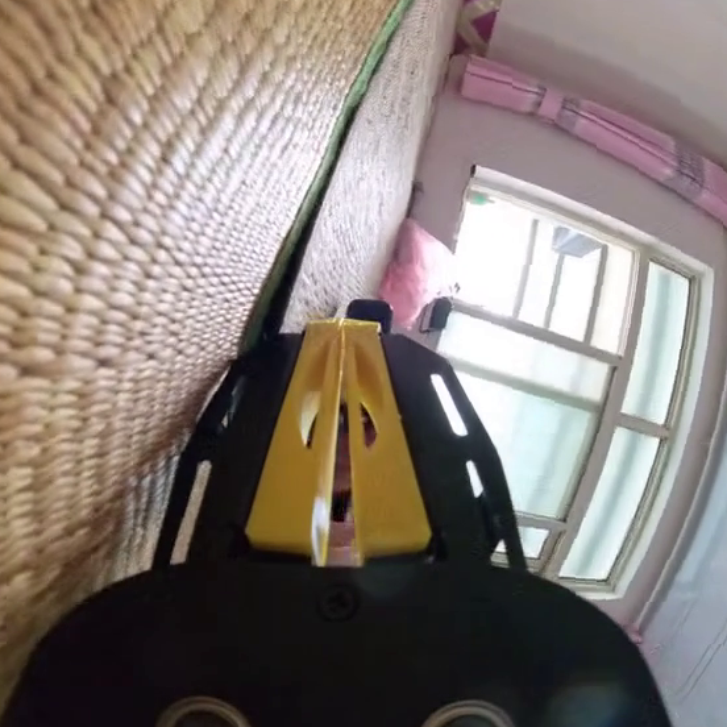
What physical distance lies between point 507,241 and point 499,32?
4.015 feet

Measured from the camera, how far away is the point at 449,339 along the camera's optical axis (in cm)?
201.4

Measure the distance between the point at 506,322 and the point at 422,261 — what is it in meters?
0.930

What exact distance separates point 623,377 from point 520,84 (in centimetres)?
178.0

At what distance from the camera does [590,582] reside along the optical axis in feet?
6.610

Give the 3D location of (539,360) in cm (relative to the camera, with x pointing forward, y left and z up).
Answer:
(199.7, -100.5, 0.2)

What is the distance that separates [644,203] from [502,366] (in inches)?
53.34

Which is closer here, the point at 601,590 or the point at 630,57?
the point at 630,57

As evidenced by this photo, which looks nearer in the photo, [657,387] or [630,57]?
[630,57]

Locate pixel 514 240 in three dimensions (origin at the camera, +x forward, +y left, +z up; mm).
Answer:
(1953, -874, 687)

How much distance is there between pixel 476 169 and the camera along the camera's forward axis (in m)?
1.782

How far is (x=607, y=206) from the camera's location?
5.749 feet

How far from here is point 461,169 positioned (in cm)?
176.7

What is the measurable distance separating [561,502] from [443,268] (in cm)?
169.2

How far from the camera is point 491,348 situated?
200.6 centimetres

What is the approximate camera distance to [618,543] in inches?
80.61

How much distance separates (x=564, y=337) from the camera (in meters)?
1.961

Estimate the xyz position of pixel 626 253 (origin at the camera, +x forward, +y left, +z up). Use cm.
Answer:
(193.2, -166.9, 64.0)

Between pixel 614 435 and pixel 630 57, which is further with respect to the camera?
pixel 614 435

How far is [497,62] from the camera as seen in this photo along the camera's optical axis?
65.52 inches

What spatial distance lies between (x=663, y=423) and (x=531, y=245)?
1.487 m
